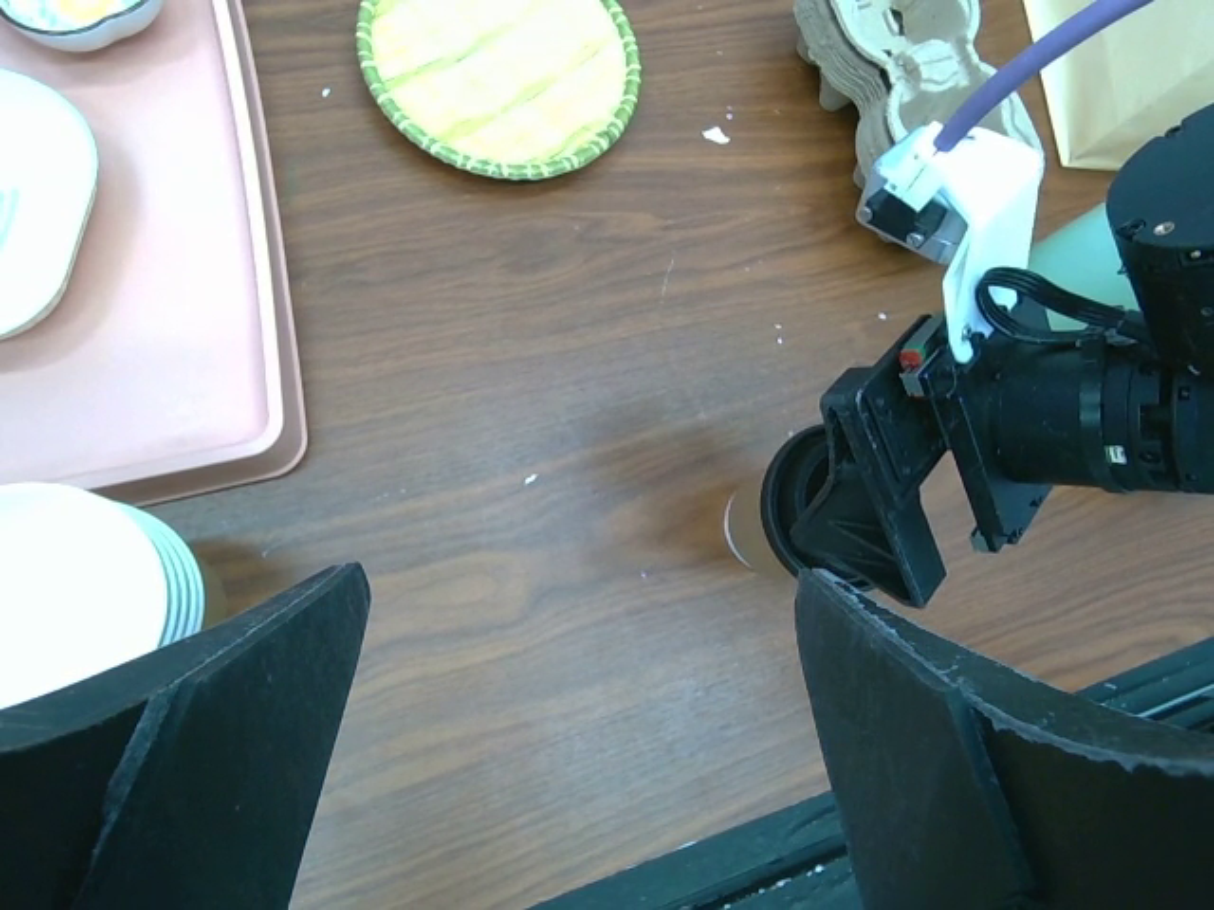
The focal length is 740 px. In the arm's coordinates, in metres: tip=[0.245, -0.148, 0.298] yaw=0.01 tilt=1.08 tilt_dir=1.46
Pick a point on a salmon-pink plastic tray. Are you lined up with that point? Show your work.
Salmon-pink plastic tray: at (154, 389)
Spot straight below the gripper: (488, 613)
Offset right in the picture: about -0.179 m
Offset up in the picture: about 0.114 m
Picture right, in the arm's axes = (cos(yaw), sin(yaw)) = (cos(0.01), sin(0.01)) = (1.000, 0.010)
Picture up, in the arm's axes = (-sin(yaw), cos(yaw)) = (-0.010, 1.000)
Move = offset right * picture right + offset up * picture up = -0.179 * (1.000, 0.010) + 0.114 * (-0.010, 1.000) = (-0.180, 0.112) m
New position = tip + move = (0.245, -0.148) + (-0.180, 0.112) = (0.065, -0.036) m
Distance to move = sqrt((-0.180)^2 + 0.112^2) = 0.212 m
Lined up (within 0.02 m)? 0.212 >= 0.02, so no
